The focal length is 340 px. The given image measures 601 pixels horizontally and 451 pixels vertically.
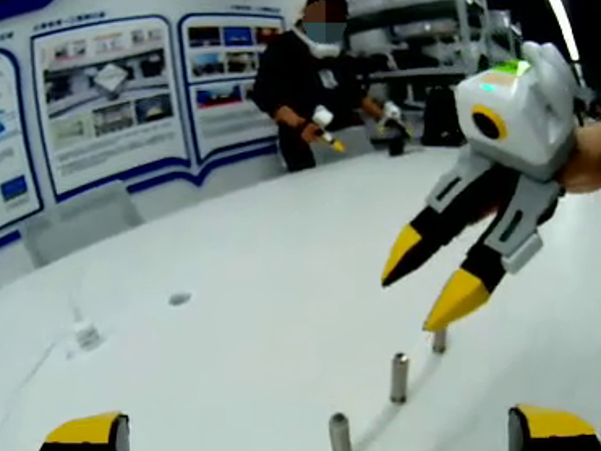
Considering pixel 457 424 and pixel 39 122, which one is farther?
pixel 39 122

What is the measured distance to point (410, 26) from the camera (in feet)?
10.134

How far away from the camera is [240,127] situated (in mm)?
2503

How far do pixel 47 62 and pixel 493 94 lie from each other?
7.429ft

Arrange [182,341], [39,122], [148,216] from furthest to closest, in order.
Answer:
[148,216], [39,122], [182,341]

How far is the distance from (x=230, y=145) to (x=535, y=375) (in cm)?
245.8

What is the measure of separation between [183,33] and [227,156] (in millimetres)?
987

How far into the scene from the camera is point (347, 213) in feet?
2.759

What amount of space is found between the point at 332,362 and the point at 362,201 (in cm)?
61.2

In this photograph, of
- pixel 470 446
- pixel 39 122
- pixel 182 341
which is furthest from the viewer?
pixel 39 122

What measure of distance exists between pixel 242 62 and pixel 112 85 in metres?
1.003

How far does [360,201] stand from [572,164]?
28.88 inches

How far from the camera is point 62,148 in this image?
1.660 m

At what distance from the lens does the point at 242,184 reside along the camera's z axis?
8.571 feet

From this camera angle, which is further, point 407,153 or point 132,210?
point 407,153

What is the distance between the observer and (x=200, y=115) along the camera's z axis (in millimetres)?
2267

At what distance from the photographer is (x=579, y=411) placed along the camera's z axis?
0.210 metres

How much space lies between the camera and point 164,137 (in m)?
2.119

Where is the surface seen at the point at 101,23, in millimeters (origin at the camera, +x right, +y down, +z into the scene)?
(-1257, -1301, 1629)

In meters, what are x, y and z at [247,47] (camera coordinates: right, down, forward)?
(-0.419, -1.380, 2.394)

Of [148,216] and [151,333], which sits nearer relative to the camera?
[151,333]

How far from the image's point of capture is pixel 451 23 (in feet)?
8.185

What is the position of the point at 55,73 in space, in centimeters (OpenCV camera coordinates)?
(-145.5, -93.7, 152.1)
